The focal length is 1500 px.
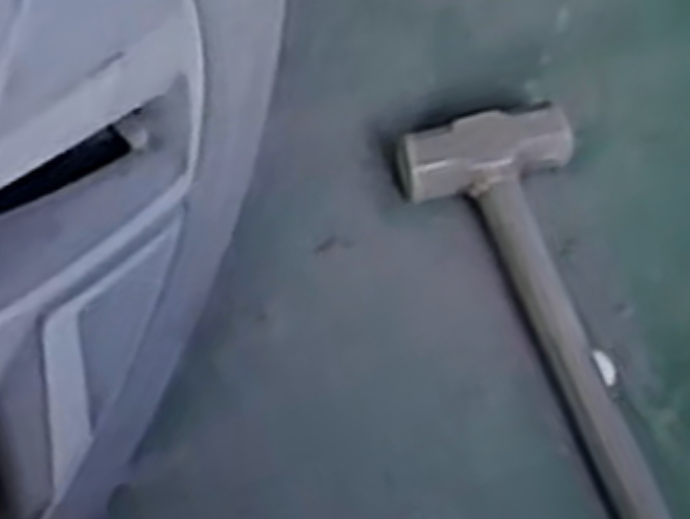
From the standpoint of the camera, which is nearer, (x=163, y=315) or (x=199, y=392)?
(x=163, y=315)

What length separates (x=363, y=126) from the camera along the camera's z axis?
3.437 ft

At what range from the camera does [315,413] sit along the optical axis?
0.92 metres

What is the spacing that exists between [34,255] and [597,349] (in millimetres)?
425

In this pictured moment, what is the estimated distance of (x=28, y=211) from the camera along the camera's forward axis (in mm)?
618

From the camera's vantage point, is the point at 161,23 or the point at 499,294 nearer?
the point at 161,23

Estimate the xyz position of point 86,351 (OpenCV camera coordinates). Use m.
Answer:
(-0.122, 0.043, 0.702)

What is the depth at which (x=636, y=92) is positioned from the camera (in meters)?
1.02

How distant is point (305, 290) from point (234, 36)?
28.8 centimetres

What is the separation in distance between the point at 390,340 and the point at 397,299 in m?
0.03

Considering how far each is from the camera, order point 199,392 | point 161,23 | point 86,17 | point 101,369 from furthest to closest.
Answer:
point 199,392
point 101,369
point 161,23
point 86,17

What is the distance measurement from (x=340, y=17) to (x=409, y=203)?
0.18 m

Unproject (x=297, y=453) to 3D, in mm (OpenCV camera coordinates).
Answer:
(-29, 118, 905)

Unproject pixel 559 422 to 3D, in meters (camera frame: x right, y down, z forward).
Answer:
(0.132, 0.100, 0.922)

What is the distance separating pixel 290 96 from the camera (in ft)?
3.52

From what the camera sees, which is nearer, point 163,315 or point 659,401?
point 163,315

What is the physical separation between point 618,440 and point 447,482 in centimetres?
10.7

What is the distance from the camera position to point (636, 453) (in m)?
0.91

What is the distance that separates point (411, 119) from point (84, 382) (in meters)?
0.39

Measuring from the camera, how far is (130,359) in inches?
30.24

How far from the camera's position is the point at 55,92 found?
20.96 inches

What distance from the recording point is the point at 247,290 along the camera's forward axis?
90.8 centimetres

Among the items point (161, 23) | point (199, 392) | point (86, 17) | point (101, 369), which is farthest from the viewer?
point (199, 392)
